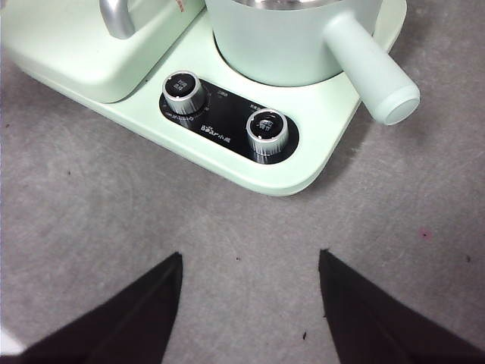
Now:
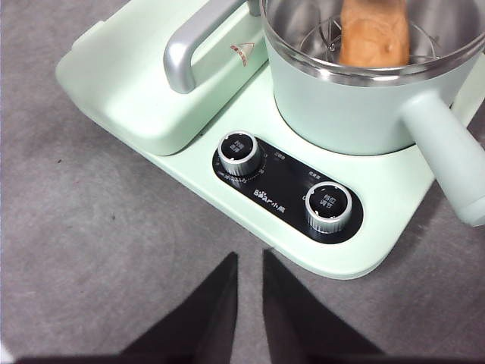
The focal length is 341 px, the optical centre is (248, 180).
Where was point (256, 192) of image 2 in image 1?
[203, 128]
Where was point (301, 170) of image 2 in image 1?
[242, 104]
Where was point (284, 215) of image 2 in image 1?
[230, 145]
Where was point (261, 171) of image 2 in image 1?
[206, 108]
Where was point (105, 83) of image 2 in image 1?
[44, 36]
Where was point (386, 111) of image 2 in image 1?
[309, 36]
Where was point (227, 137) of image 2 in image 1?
[170, 78]
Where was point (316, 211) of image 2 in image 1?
[257, 135]
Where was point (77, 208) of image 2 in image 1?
[31, 168]
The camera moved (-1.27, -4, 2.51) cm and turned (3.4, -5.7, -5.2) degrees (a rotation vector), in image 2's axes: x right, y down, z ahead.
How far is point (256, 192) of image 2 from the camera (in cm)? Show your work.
Same point in image 1: (203, 128)
Lens distortion: small
With the camera's turn undone = (203, 128) rotated by (-3.4, 5.7, 5.2) degrees = (241, 147)
Disparity in y = 147 − 192 = -45 px
Pixels from centre = 147 − 180 = -33 px
Depth = (focal length × move down − pixels from centre × move ahead) / disparity = (341 × (-4) − (-33) × 2.51) / (-45) = (-1364 − (-82.83)) / (-45) = -1281.17 / (-45) = 28.5 cm
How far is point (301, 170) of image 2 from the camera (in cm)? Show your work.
Same point in image 1: (242, 104)
Lens distortion: small
With the camera's turn undone = (242, 104) rotated by (-3.4, 5.7, 5.2) degrees = (282, 126)
Disparity in y = 126 − 170 = -44 px
Pixels from centre = 126 − 180 = -54 px
Depth = (focal length × move down − pixels from centre × move ahead) / disparity = (341 × (-4) − (-54) × 2.51) / (-44) = (-1364 − (-135.54)) / (-44) = -1228.46 / (-44) = 27.9 cm
